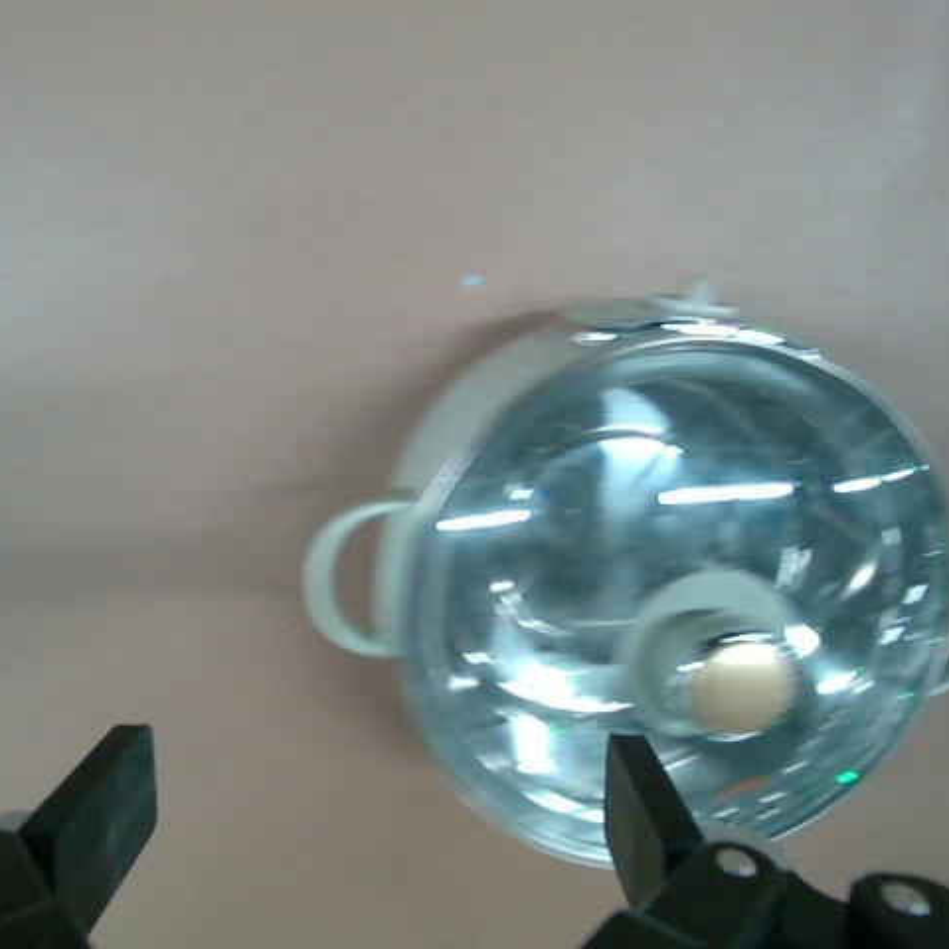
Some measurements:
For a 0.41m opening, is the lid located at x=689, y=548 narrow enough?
Yep.

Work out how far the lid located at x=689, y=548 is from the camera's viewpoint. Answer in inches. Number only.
16.3

